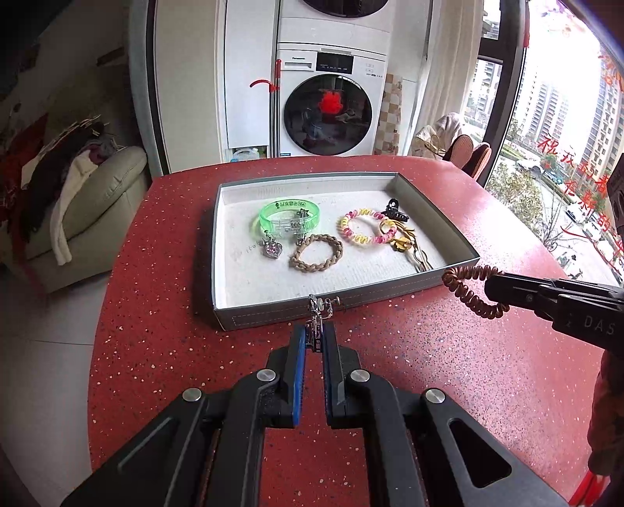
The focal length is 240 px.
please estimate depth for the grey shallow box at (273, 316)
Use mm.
196

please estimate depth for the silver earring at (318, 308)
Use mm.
135

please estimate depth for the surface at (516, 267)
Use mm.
288

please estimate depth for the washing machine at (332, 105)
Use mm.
1076

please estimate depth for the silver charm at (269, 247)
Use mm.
262

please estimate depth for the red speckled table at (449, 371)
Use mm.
182

